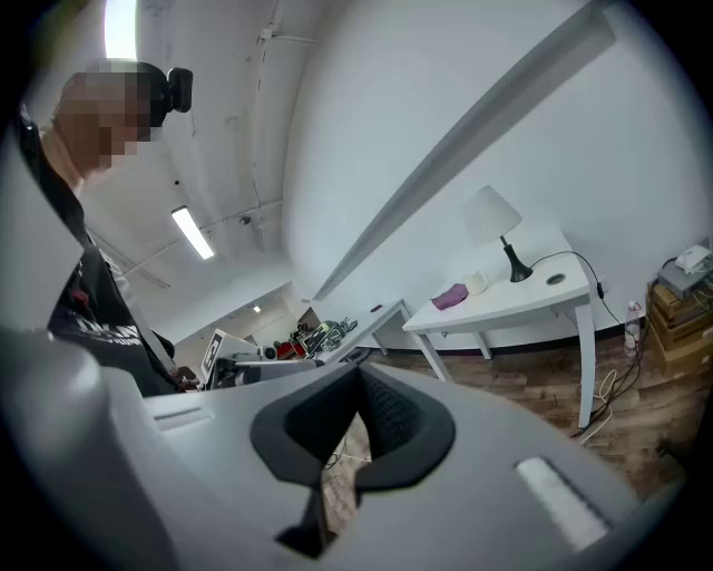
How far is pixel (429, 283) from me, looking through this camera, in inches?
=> 51.6 in
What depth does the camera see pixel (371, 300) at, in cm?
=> 205.5 cm
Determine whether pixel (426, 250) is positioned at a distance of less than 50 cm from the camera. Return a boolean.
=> false
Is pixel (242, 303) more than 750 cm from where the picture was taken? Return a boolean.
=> false
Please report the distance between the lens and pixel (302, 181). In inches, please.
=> 72.6 in
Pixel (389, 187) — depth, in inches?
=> 41.4 in
